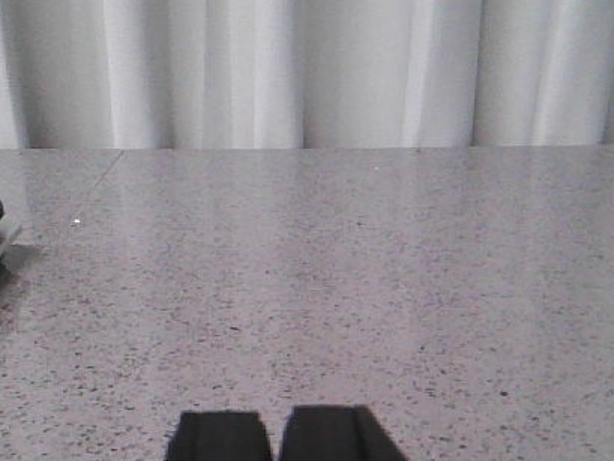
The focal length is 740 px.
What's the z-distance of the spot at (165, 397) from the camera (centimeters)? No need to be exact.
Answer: 31
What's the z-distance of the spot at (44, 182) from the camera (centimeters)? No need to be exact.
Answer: 60
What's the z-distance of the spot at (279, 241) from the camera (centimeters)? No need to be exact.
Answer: 48
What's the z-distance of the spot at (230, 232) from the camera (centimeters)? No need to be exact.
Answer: 49
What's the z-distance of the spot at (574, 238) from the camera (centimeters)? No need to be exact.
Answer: 49
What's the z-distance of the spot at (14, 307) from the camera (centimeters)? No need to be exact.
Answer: 38
